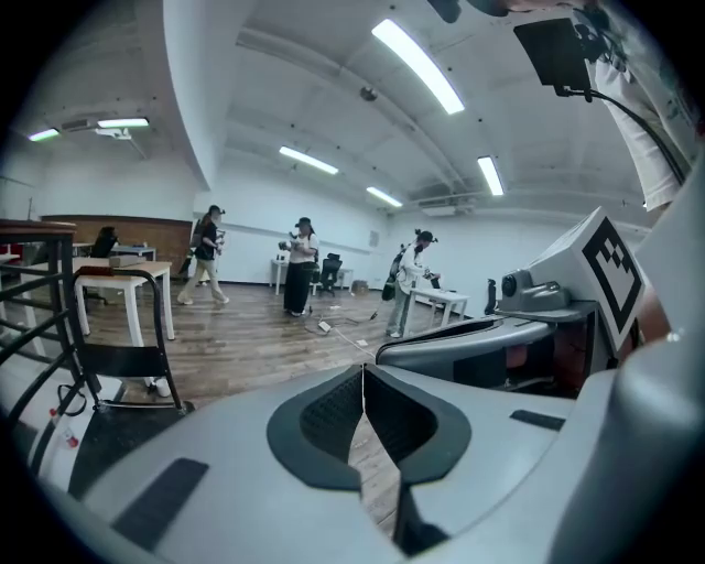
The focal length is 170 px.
How far back from the lens is the spot at [293, 247] (meters)? Tell me briefly. The distance between the lens and the spot at [293, 247] is 2.40 m.
How far back from the lens is the spot at [232, 362] (meters)? Tell me briefly. The distance between the lens and the spot at [232, 362] is 1.12 m.
How far back from the lens is the spot at [358, 129] (meters)? Tell me briefly. The distance between the lens and the spot at [358, 129] is 2.45 m.
How far back from the lens is the spot at [414, 312] (meters)? Tell me briefly. The distance between the lens and the spot at [414, 312] is 3.98 m.
